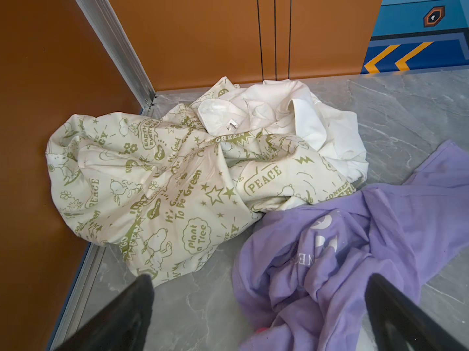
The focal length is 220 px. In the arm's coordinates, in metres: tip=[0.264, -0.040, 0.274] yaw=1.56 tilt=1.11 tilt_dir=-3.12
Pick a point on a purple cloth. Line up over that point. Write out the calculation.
Purple cloth: pixel (394, 231)
Spot straight below the gripper: (272, 322)
Gap right in the image: about 0.173 m
Gap up in the image: about 0.094 m
Image right, in the arm's axes = (cos(yaw), sin(yaw)) = (cos(1.56), sin(1.56)) = (0.011, 1.000)
Image up, in the arm's axes = (-sin(yaw), cos(yaw)) = (-1.000, 0.011)
Move = gap right * image right + gap up * image up = 0.173 * (0.011, 1.000) + 0.094 * (-1.000, 0.011) = (-0.092, 0.174) m
Target = tip + move = (0.264, -0.040) + (-0.092, 0.174) = (0.172, 0.134) m
Distance to move = sqrt((-0.092)^2 + 0.174^2) = 0.197 m
Lined up before the move (within 0.02 m)? 0.197 >= 0.02, so no
